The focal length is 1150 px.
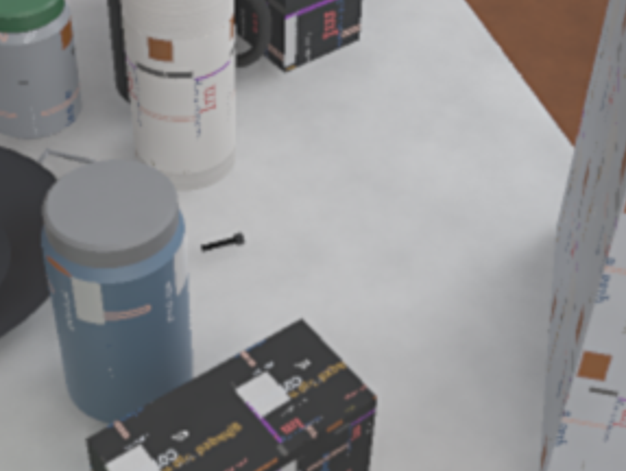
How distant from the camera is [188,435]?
52.7 centimetres

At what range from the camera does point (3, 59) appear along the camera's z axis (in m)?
0.714

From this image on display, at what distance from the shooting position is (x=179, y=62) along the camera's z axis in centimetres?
66.4

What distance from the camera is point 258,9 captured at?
2.471 ft

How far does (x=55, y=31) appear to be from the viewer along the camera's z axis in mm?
716

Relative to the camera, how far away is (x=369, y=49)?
85.0 cm

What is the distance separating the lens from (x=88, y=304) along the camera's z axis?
541mm

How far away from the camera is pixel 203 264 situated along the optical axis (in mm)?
693
